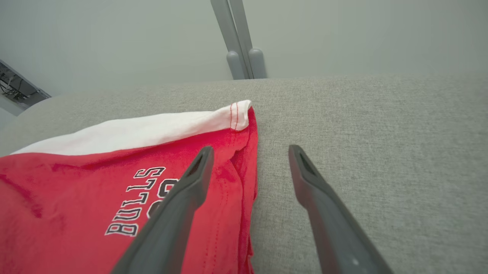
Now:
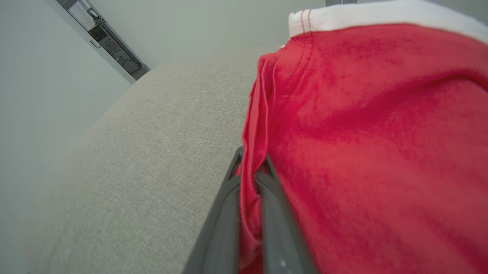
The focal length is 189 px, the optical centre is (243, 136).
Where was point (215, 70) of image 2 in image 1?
[80, 120]
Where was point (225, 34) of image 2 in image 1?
[128, 57]
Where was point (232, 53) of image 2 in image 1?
[105, 97]
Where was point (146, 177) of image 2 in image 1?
out of view
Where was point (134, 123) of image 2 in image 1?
out of view
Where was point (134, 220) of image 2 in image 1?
out of view
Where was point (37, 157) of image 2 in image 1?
out of view
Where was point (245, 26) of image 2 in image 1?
[147, 50]
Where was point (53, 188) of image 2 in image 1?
out of view
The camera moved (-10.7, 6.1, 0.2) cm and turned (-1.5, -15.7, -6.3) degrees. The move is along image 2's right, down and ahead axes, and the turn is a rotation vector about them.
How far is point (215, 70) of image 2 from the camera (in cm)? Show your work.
Same point in image 1: (80, 120)
Lens distortion: too large to triangulate
Depth by eye: about 32.7 cm
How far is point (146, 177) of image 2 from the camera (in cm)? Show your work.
Same point in image 1: out of view, so can't triangulate
Depth by eye: about 22.2 cm
